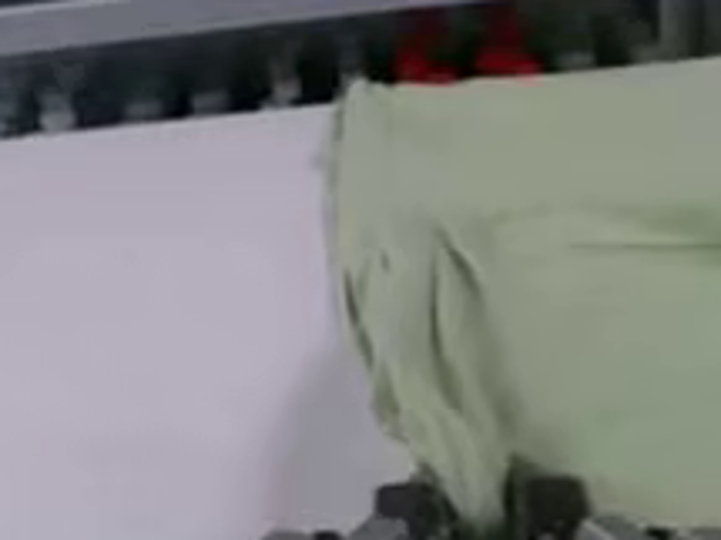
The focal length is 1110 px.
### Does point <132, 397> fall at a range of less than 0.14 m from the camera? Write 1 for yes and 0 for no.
0

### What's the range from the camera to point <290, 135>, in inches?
16.6

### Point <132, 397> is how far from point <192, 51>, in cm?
98.1

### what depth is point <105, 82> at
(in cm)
119.3

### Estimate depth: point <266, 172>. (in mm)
398

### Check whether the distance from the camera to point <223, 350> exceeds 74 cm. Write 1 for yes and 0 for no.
0

